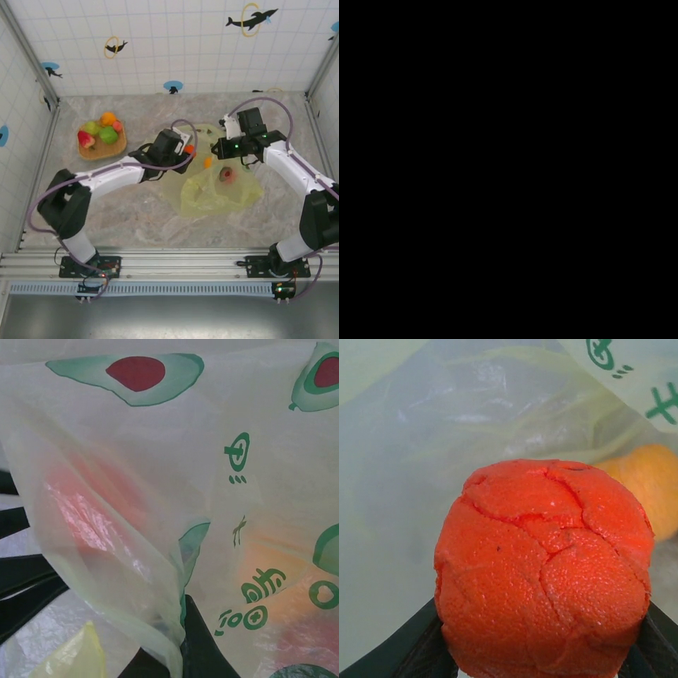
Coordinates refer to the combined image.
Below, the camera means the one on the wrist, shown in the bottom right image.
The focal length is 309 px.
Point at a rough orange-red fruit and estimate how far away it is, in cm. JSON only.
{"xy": [542, 568], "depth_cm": 6.7}
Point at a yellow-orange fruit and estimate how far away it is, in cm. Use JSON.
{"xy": [650, 488], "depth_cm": 17.9}
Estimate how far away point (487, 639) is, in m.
0.065
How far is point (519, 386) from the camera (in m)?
0.258
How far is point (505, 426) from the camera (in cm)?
24.3
